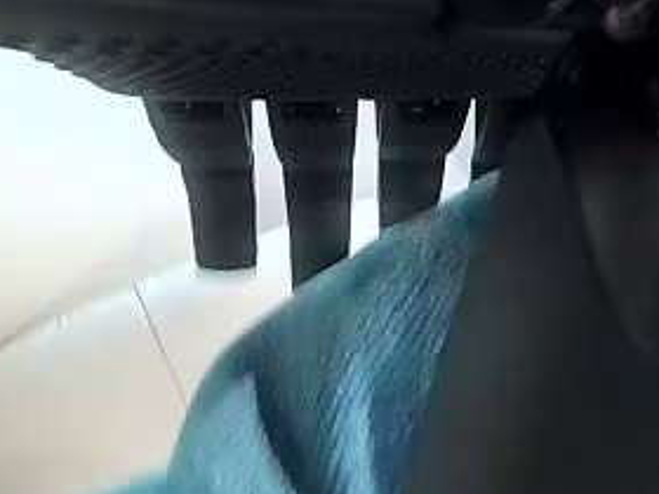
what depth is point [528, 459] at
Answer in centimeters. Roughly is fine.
7 centimeters.
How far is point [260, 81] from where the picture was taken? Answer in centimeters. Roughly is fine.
9 centimeters.
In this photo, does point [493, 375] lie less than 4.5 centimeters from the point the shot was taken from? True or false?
False.
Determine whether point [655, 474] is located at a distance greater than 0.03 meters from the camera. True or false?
True.
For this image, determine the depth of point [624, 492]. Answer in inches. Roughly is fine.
3 inches.
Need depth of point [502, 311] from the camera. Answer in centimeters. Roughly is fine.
7 centimeters.
